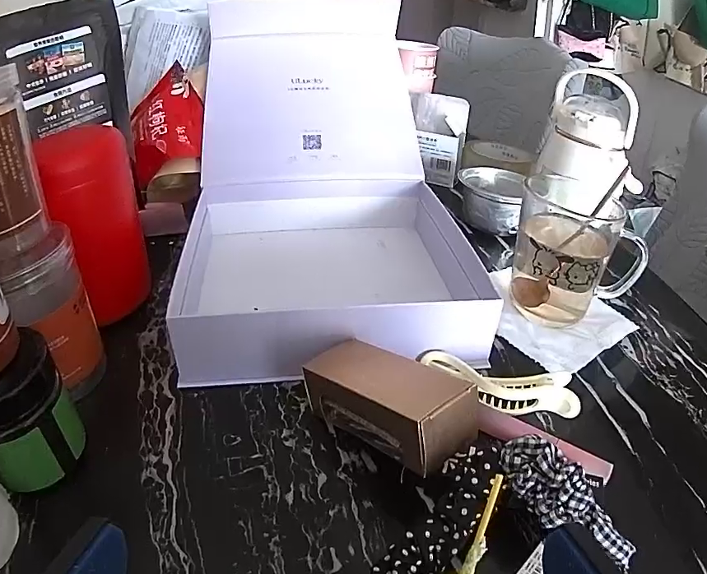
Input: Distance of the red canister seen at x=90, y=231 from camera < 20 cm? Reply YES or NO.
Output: NO
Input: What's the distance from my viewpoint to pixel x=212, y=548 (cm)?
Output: 23 cm
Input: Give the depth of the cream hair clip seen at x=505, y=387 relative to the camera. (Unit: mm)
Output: 320 mm
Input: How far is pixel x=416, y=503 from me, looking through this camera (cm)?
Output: 26 cm
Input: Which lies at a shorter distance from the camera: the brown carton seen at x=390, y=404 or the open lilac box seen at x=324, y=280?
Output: The brown carton
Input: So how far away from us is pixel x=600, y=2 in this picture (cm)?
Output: 162 cm
